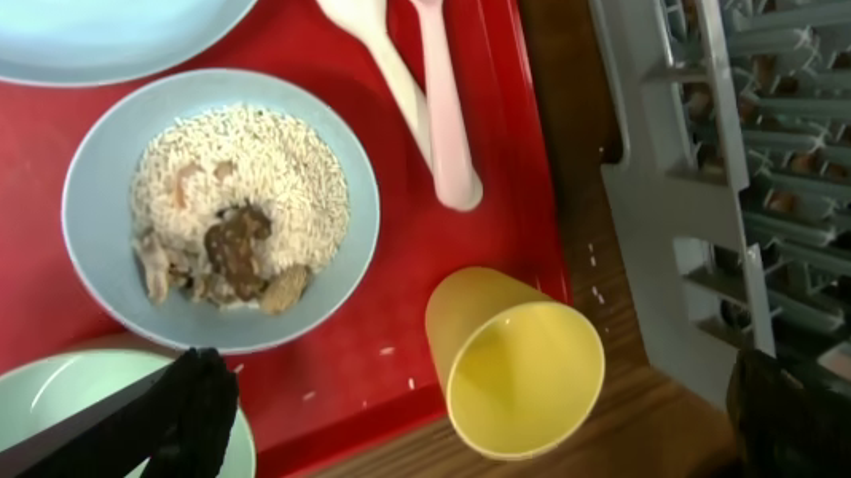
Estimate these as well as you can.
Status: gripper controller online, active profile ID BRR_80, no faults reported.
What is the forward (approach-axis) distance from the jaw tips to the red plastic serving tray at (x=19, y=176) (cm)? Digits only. 13.3
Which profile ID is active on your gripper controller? The active profile ID is BRR_80.
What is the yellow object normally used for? Holding drinks
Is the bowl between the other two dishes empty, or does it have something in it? It has white grains with some brown pieces in it.
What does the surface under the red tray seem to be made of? Brown wood
